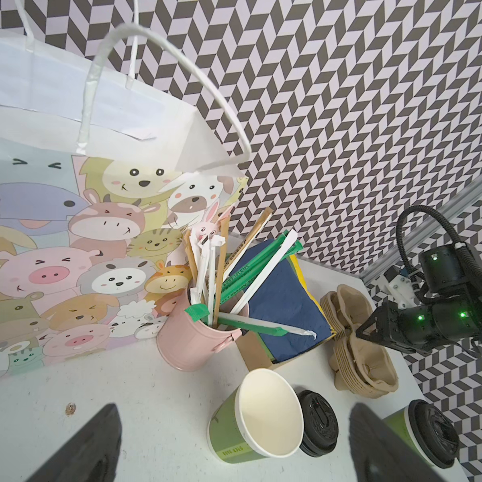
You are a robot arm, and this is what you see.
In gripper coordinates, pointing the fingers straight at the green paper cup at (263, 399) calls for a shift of 0.049 m right and 0.214 m down.
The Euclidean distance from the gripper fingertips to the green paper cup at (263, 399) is 0.276 m.
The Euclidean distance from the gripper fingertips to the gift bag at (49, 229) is 0.159 m.
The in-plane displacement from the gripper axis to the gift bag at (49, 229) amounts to 0.116 m left and 0.023 m up.
